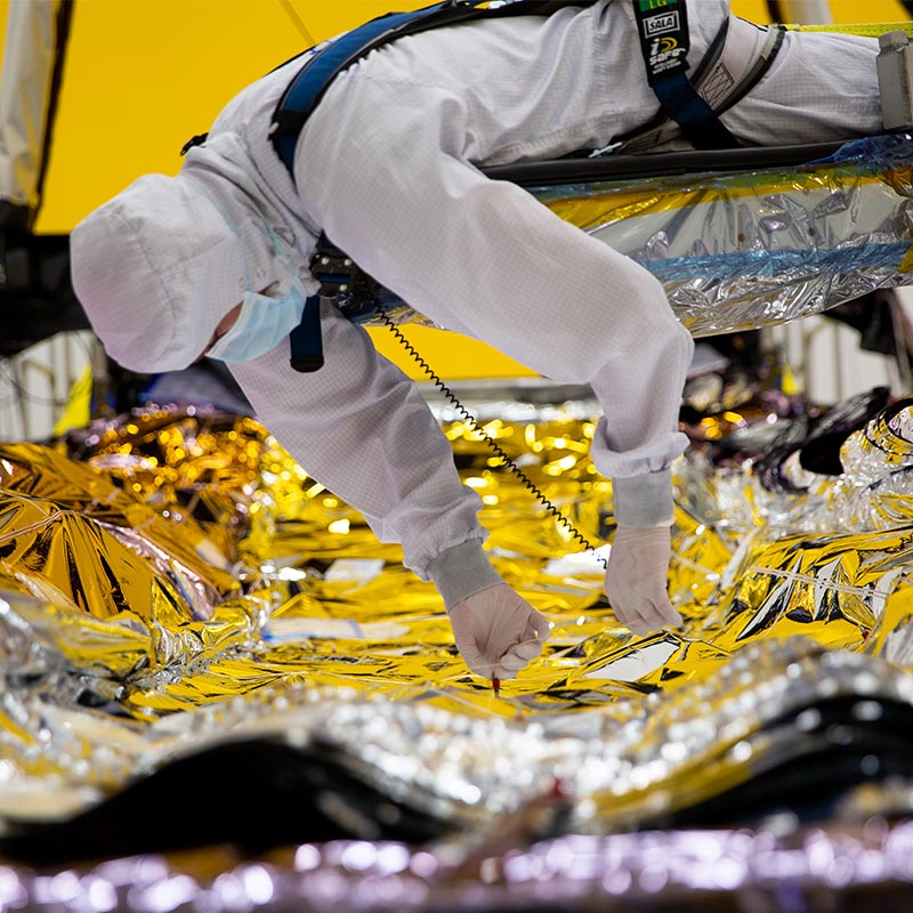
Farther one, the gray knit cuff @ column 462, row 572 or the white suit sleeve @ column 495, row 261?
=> the gray knit cuff
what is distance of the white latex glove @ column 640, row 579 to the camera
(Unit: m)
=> ~2.002 meters
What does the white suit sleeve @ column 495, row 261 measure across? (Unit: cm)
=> ~16.2 centimeters
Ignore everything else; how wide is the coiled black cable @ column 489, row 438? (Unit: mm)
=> ~10 millimeters
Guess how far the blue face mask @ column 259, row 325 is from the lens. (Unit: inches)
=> ~77.5 inches
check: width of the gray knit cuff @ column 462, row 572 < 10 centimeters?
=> yes
